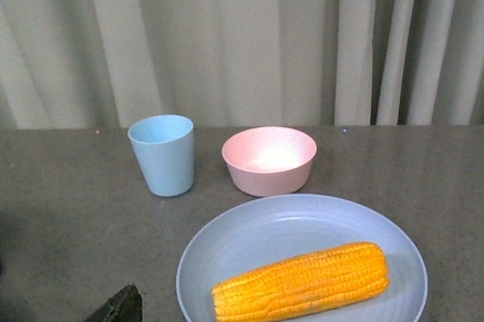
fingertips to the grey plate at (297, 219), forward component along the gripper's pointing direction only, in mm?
336 millimetres
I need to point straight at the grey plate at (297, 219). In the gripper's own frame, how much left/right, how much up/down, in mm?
right: 3 millimetres, down: 198 millimetres
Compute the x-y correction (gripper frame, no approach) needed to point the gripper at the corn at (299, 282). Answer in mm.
right: 2 millimetres, down: 173 millimetres
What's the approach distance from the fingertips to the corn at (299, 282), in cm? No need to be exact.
20 centimetres
